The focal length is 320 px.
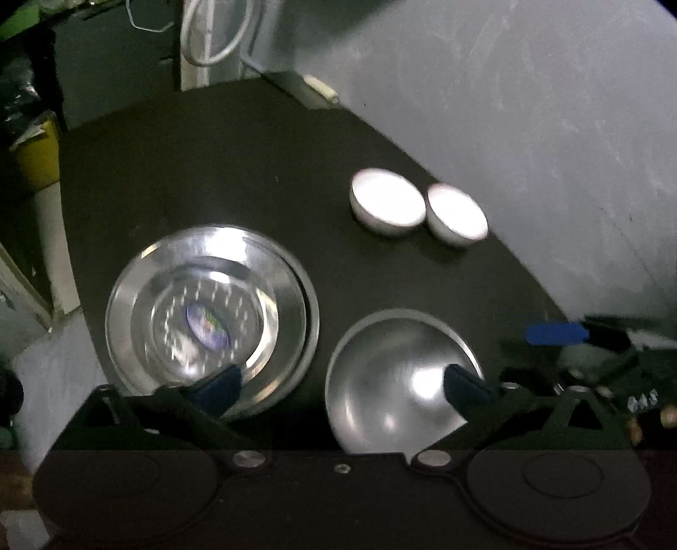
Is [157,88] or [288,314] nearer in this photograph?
[288,314]

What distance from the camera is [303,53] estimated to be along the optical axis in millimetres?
505

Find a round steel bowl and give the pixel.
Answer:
(397, 372)

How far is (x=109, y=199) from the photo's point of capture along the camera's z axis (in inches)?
11.20

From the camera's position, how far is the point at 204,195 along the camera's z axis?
32.2cm

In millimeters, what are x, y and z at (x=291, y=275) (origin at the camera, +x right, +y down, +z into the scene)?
(-43, -15, 262)

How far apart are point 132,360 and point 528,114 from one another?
19.22 inches

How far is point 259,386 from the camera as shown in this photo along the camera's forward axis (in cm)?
21.1

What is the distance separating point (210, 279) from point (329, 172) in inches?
8.74

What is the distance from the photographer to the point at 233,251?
26.4 centimetres

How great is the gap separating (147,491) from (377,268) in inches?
11.98

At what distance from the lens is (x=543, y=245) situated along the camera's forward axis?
37.7 centimetres

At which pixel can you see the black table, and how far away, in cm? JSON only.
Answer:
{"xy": [253, 169], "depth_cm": 36.3}

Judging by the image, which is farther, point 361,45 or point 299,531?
point 361,45

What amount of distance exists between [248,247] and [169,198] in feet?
0.451

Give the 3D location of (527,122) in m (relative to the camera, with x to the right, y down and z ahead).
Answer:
(0.236, -0.217, 0.309)

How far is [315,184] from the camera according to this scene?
375 millimetres

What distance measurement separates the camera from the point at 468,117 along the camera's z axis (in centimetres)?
36.8

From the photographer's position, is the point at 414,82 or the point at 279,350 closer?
the point at 279,350
